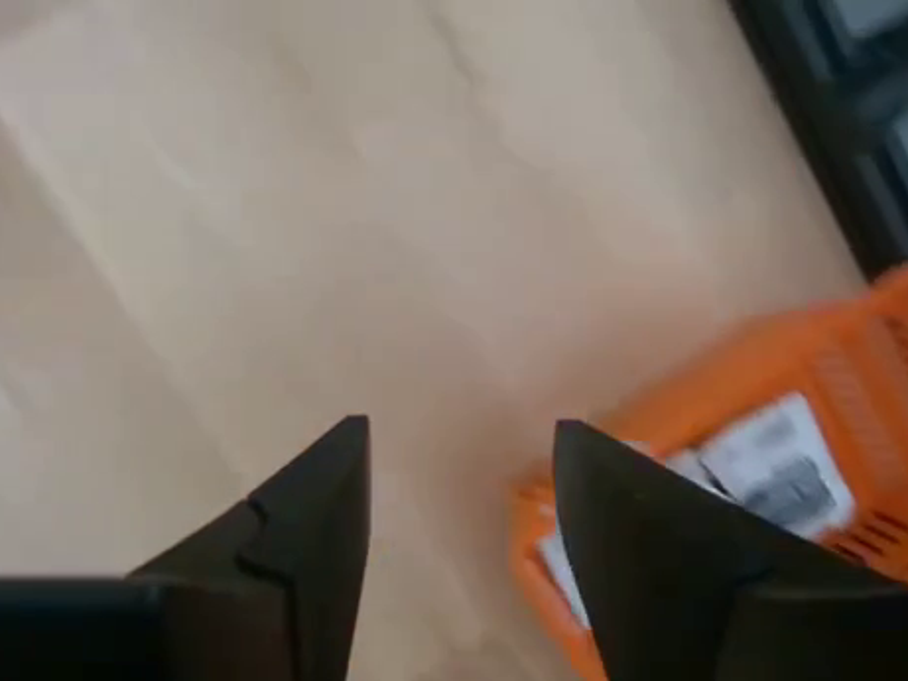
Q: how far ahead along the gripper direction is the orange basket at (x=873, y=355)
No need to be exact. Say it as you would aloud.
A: eleven centimetres
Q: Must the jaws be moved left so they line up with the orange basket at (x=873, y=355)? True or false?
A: false
